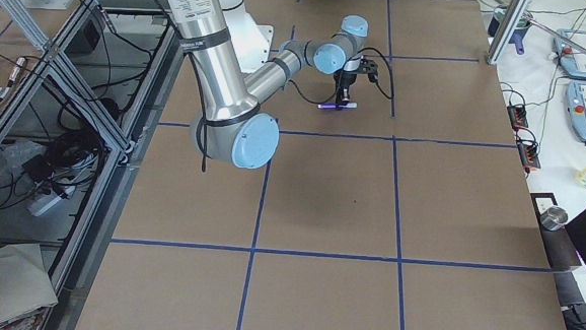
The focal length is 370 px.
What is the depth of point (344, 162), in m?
1.184
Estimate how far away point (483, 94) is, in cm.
135.1
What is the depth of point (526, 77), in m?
1.543
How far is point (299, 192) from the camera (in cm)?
112.4
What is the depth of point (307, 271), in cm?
99.0
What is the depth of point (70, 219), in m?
1.856
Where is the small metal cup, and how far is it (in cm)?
(555, 218), 108.9 cm
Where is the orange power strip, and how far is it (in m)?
(518, 116), 1.379 m
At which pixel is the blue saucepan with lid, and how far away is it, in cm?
(526, 19), 163.2 cm
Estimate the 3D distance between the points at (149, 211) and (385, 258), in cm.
68.8
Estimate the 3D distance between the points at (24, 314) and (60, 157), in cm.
78.7
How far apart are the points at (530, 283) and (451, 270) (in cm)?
20.1
